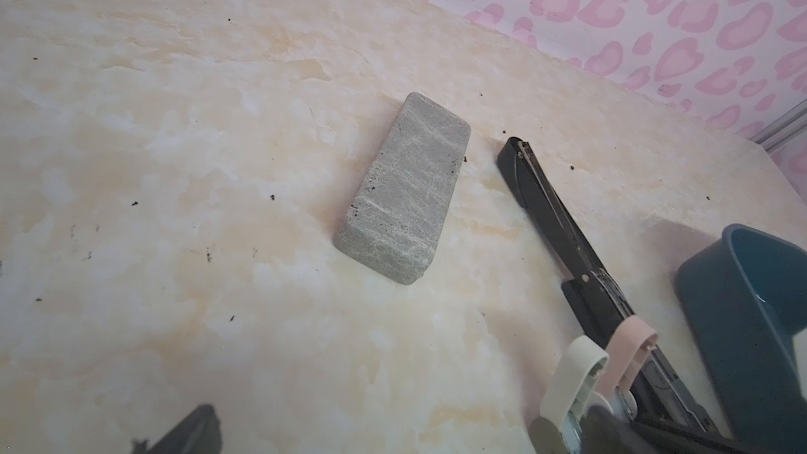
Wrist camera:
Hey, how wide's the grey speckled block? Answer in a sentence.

I'd estimate 6.3 cm.

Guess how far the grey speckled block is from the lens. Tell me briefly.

Depth: 25.3 cm.

